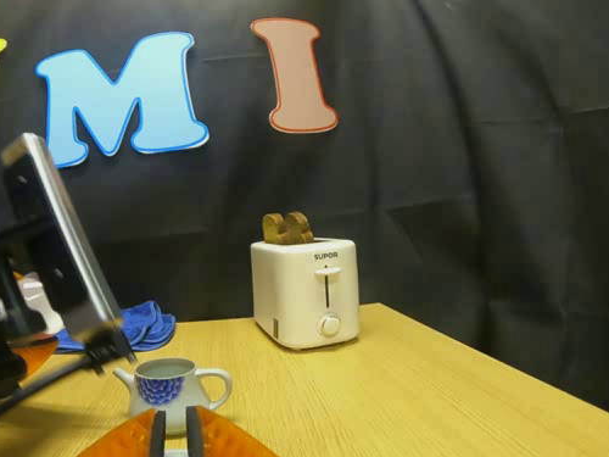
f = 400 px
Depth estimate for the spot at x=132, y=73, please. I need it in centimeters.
69.4 cm
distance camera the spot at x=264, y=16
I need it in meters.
0.793 m
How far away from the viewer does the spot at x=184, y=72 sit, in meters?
0.725 m
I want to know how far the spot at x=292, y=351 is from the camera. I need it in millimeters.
533 mm
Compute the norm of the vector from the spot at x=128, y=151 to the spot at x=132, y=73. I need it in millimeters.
200 mm
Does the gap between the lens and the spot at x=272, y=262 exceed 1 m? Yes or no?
no
